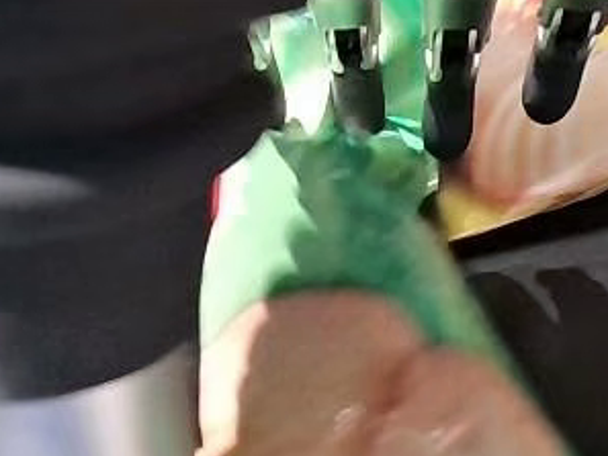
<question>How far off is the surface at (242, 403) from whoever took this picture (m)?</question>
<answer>0.109</answer>
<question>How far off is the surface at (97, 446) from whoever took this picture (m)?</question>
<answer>0.067</answer>
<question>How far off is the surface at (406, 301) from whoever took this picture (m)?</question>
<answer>0.121</answer>
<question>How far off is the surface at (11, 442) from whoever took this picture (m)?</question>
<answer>0.067</answer>
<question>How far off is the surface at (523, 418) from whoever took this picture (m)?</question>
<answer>0.105</answer>
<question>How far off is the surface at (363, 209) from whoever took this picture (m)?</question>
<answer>0.149</answer>
